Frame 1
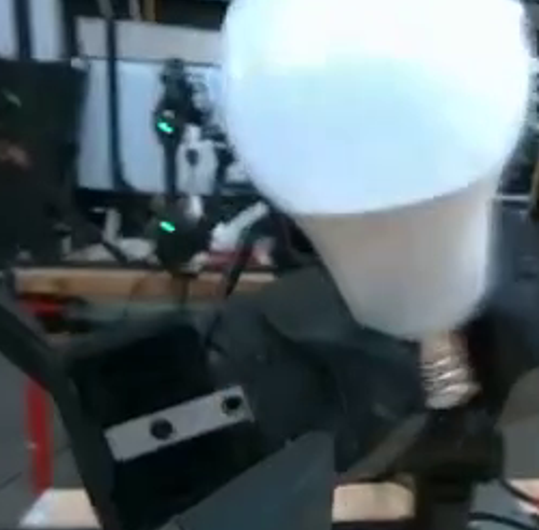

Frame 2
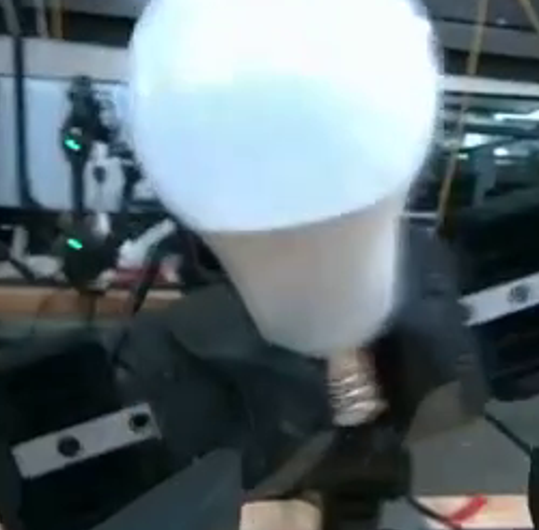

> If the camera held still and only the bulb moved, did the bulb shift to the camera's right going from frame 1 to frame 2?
No
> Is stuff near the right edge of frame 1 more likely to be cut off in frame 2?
No
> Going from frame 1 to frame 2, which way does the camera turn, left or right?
Right
